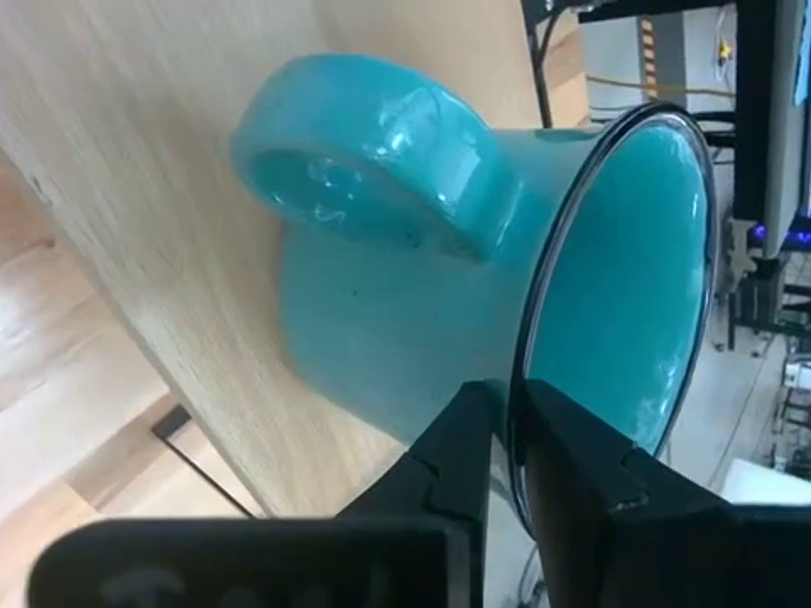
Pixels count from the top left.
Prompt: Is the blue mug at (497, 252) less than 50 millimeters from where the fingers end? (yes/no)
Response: yes

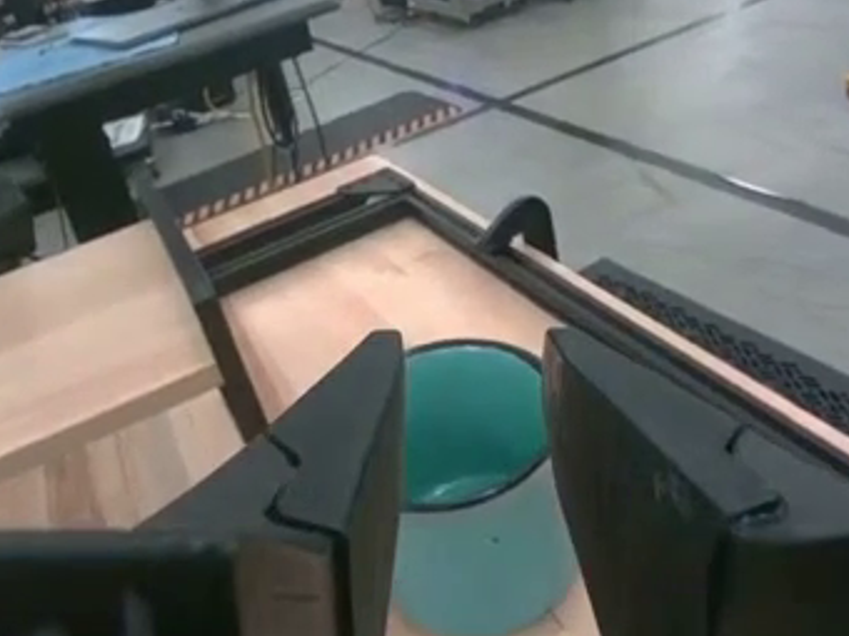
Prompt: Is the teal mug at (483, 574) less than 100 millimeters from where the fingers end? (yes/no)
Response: no

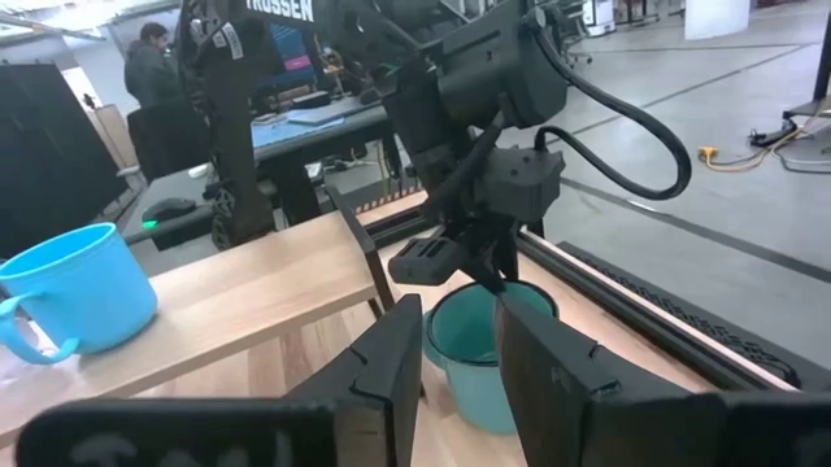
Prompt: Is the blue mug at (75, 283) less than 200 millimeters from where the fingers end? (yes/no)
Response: no

